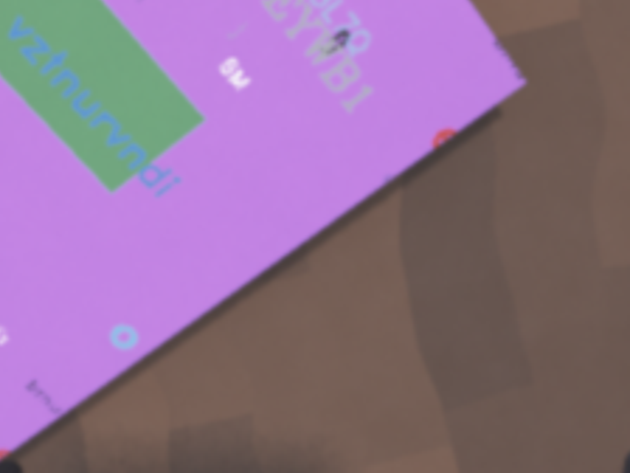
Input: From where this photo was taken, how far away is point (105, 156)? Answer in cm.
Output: Close to 16.3 cm.
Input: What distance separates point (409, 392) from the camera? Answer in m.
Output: Roughly 0.201 m.
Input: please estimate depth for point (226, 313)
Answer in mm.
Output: 190 mm from the camera.
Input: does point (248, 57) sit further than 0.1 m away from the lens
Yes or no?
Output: yes
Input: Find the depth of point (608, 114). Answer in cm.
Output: Approximately 18.0 cm.
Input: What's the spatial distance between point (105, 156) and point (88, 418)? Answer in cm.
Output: It comes to 5.8 cm.
